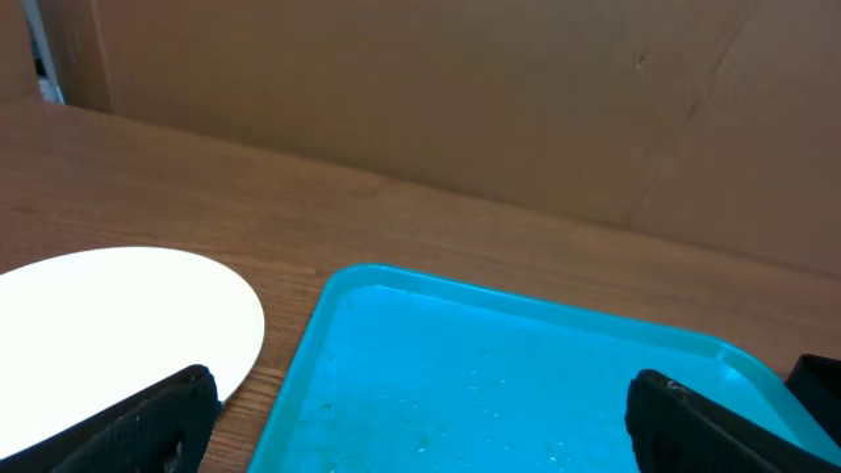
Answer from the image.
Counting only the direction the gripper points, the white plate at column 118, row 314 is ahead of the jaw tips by 17 cm.
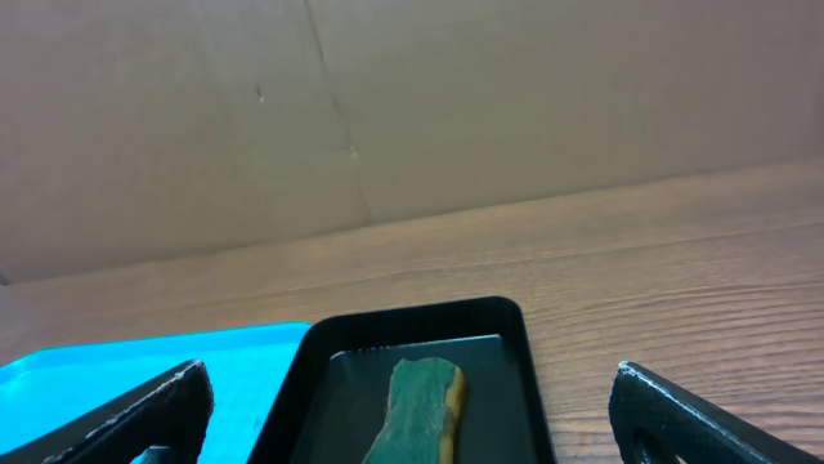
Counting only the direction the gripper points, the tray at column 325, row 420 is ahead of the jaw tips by 16 cm.
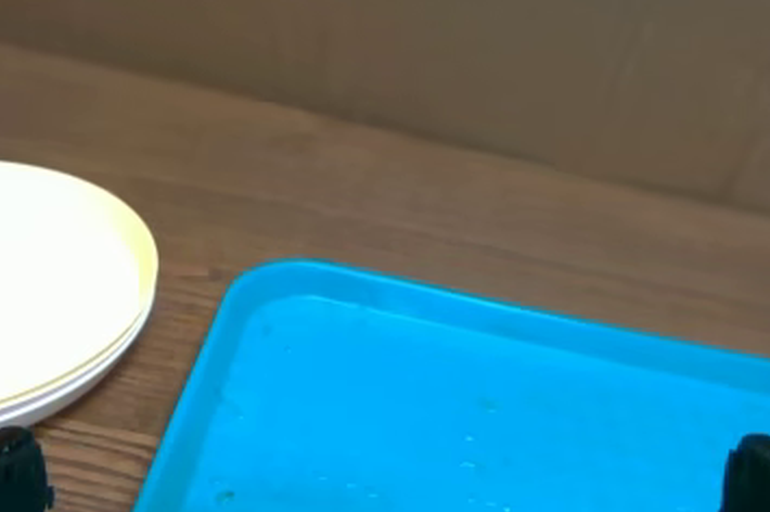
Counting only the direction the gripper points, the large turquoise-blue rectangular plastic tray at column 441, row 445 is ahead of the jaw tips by 17 cm.
